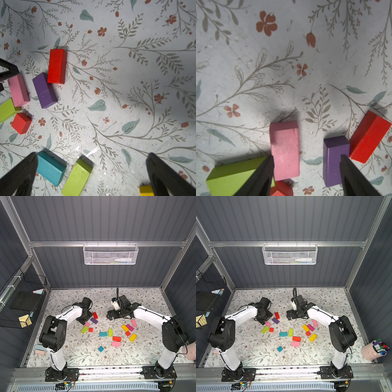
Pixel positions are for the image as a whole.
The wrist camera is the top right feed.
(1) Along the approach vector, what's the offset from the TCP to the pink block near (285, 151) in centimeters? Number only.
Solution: 1.3
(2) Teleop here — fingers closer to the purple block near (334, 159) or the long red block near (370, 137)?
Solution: purple block
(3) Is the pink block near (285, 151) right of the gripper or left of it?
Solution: left
